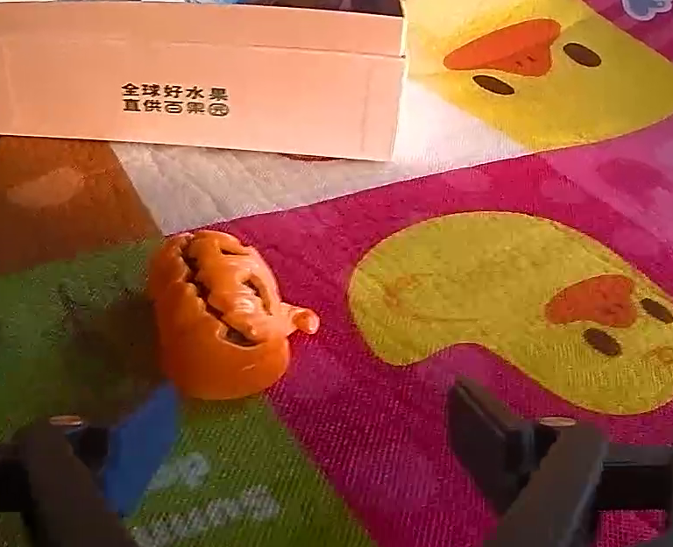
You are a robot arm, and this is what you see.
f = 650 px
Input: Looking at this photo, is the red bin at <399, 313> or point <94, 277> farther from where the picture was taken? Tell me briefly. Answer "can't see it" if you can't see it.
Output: can't see it
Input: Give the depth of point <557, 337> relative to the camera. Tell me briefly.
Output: From the viewpoint of this photo, point <557, 337> is 8.4 inches away.
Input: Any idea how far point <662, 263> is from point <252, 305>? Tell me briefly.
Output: A straight line from point <662, 263> to point <252, 305> would be 7.2 inches long.
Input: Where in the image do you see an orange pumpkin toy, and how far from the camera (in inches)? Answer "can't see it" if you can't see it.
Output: <227, 313>, 6.7 inches
